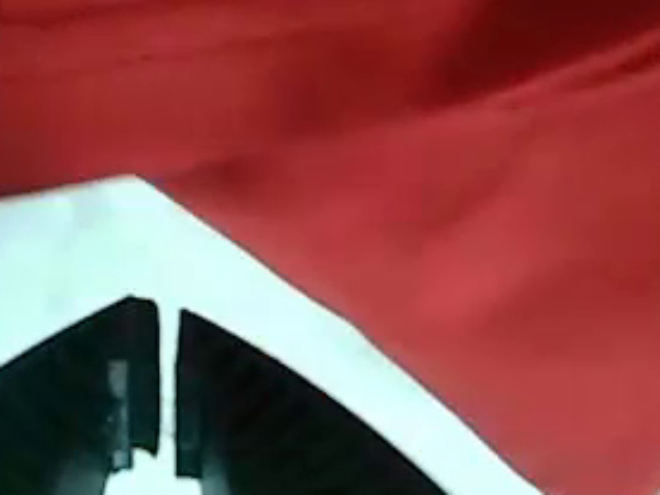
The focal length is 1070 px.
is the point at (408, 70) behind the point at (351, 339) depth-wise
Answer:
no
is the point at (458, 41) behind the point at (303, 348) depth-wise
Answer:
no
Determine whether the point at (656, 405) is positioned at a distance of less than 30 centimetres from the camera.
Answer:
yes
